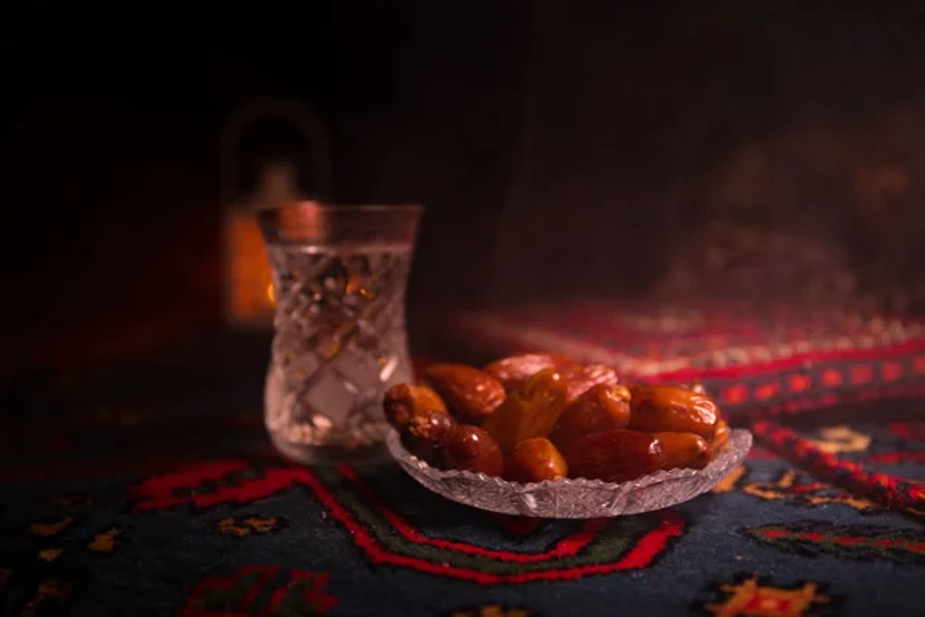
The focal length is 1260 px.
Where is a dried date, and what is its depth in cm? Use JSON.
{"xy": [466, 391], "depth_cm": 46.1}
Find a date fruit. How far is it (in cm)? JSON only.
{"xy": [614, 455], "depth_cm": 41.6}
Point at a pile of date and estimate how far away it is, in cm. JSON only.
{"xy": [552, 421], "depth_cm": 43.9}
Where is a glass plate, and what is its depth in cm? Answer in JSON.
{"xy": [574, 491], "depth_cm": 40.3}
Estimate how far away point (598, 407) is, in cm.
43.0
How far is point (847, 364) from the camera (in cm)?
62.2
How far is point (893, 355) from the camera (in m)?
0.640
